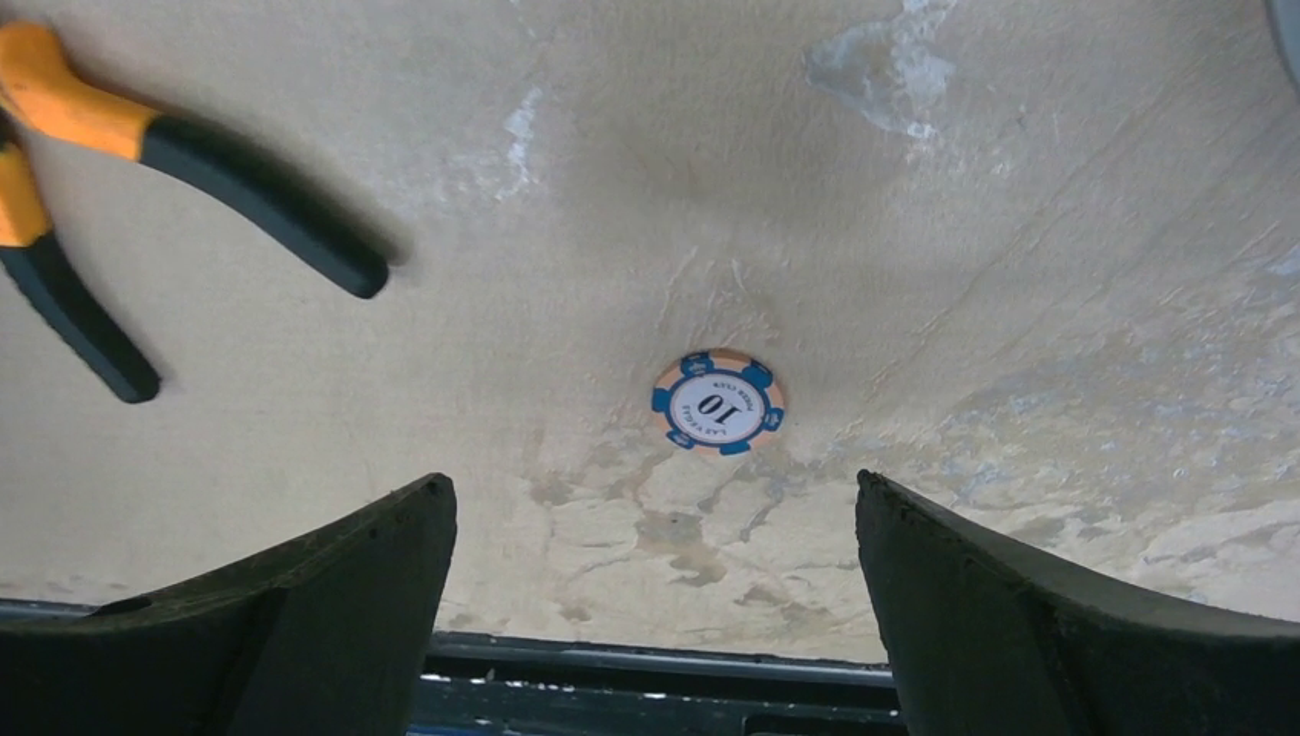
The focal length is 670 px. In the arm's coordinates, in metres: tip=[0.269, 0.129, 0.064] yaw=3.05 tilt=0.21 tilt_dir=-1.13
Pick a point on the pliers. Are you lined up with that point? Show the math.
Pliers: pixel (83, 115)
Going straight down, the gripper lands at: (675, 355)
Offset right in the picture ≈ -0.132 m
Offset up in the picture ≈ 0.069 m
Picture right, in the arm's axes = (cos(yaw), sin(yaw)) = (cos(3.05), sin(3.05)) = (-0.996, 0.091)
Picture up, in the arm's axes = (-sin(yaw), cos(yaw)) = (-0.091, -0.996)
Move = offset right · picture right + offset up · picture up = -0.132 · (-0.996, 0.091) + 0.069 · (-0.091, -0.996) = (0.125, -0.081) m
Goal = tip + move = (0.269, 0.129) + (0.125, -0.081) = (0.394, 0.048) m
Length of the move = √(0.125² + (-0.081)²) = 0.149 m
Lined up (within 0.02 m)? 0.149 ≥ 0.02, so no
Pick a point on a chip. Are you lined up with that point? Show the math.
Chip: pixel (719, 402)
Going straight down, the gripper lands at: (675, 355)
Offset right in the picture ≈ 0.014 m
Offset up in the picture ≈ -0.016 m
Picture right, in the arm's axes = (cos(yaw), sin(yaw)) = (cos(3.05), sin(3.05)) = (-0.996, 0.091)
Picture up, in the arm's axes = (-sin(yaw), cos(yaw)) = (-0.091, -0.996)
Move = offset right · picture right + offset up · picture up = 0.014 · (-0.996, 0.091) + (-0.016) · (-0.091, -0.996) = (-0.012, 0.017) m
Goal = tip + move = (0.269, 0.129) + (-0.012, 0.017) = (0.257, 0.146) m
Length of the move = √((-0.012)² + 0.017²) = 0.021 m
Lined up (within 0.02 m)? 0.021 ≥ 0.02, so no
